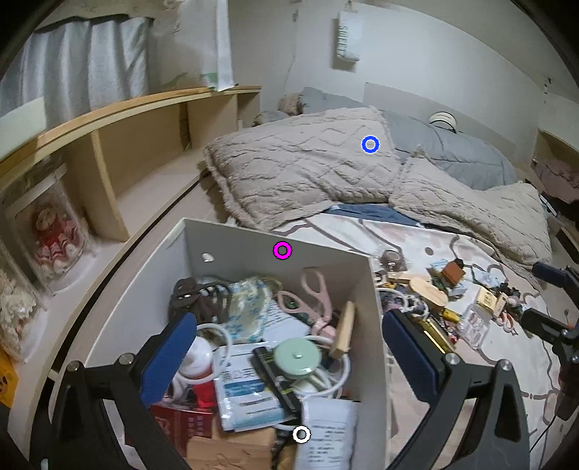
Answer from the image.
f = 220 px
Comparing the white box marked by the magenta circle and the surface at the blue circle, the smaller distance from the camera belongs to the white box marked by the magenta circle.
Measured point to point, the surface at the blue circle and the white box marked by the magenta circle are 58.0 centimetres apart.
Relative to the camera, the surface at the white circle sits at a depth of 14.5 centimetres.
